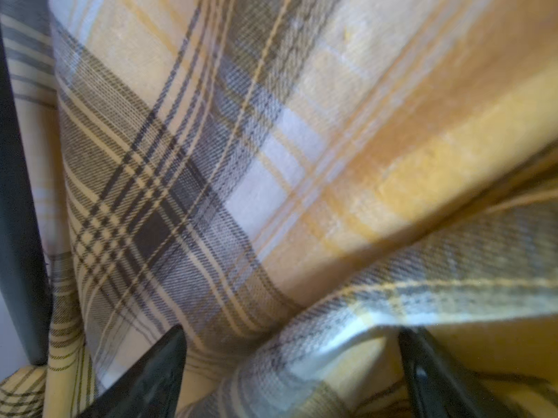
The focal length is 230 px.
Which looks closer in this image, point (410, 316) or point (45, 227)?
point (410, 316)

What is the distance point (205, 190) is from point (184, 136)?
22mm

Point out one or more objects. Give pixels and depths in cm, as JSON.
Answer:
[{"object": "yellow plaid shirt", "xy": [201, 181], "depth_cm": 9.6}]

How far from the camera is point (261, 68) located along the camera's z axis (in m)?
0.071

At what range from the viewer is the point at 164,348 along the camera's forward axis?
8.1 cm

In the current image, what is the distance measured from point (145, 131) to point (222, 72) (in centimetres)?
4.4

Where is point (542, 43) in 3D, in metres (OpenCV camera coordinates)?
(0.054, -0.032, 0.046)

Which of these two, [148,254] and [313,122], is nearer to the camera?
[313,122]

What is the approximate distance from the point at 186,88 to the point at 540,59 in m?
0.099

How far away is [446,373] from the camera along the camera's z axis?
0.218 ft

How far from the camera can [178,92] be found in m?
0.091

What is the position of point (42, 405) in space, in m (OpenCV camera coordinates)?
(-0.207, 0.161, 0.212)

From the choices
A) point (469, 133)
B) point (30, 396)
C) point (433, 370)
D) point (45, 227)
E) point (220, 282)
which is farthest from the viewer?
point (30, 396)

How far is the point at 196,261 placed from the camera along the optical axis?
0.108 meters

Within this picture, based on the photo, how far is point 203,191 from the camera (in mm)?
97

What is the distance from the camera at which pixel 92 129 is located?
107mm

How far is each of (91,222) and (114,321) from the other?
0.063m

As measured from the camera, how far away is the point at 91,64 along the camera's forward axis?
9.7 cm
